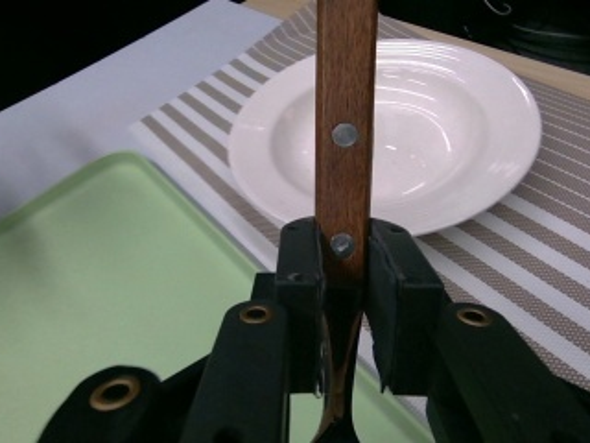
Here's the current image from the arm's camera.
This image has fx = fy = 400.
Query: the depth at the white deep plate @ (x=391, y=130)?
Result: Looks like 0.308 m.
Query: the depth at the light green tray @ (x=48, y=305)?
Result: Looks like 0.275 m.
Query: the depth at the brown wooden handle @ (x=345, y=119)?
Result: Looks like 0.084 m.
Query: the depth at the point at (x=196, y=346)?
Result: Looks like 0.234 m.
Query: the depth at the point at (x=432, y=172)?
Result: Looks like 0.272 m.
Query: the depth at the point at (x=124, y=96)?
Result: Looks like 0.433 m.
